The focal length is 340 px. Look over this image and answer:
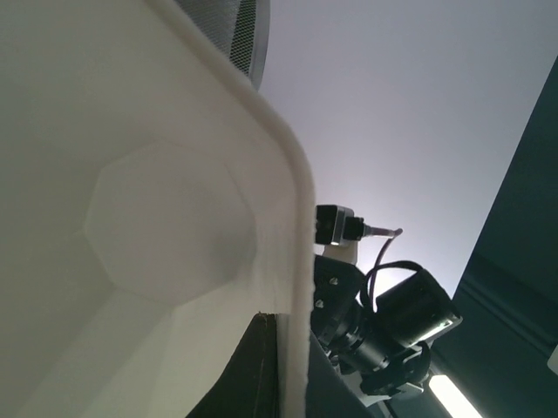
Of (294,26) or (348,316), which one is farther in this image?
(294,26)

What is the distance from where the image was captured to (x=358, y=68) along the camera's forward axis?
24.30 inches

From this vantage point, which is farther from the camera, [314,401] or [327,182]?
[327,182]

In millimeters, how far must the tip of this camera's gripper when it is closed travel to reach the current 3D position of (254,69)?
370

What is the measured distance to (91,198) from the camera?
7.22 inches

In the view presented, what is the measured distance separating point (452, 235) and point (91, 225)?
856 millimetres

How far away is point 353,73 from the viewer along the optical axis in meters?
0.619

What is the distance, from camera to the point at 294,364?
65 mm

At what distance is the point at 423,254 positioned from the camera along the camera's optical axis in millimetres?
847

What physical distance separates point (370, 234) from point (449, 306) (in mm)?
98

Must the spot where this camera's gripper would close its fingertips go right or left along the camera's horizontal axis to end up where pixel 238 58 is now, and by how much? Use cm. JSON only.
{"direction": "left", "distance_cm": 4.6}

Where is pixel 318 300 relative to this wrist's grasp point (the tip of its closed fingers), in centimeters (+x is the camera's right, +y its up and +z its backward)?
(3.1, -3.4, -17.1)

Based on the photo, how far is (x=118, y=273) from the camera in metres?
0.194

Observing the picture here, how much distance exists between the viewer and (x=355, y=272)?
0.270 meters

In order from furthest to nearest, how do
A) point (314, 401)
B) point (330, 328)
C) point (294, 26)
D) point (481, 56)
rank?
point (481, 56)
point (294, 26)
point (330, 328)
point (314, 401)

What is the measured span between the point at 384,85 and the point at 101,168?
59.1 centimetres

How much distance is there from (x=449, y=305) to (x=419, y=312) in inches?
1.07

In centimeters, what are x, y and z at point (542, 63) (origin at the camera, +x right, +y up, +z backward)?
(56.3, 31.8, -71.9)

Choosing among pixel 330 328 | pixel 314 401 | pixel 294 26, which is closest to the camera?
pixel 314 401

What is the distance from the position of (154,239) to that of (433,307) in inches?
10.07

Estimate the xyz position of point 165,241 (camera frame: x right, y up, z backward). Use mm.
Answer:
(-64, -17, -196)

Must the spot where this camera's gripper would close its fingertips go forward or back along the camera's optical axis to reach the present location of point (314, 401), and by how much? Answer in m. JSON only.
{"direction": "back", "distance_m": 0.042}

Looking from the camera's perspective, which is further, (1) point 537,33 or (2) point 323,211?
(1) point 537,33

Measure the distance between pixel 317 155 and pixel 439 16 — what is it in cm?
33.3

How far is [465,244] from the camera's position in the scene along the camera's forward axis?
2.864 ft

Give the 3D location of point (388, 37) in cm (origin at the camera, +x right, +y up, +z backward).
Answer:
(19.8, 31.4, -60.6)

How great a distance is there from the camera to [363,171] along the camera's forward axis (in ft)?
2.328
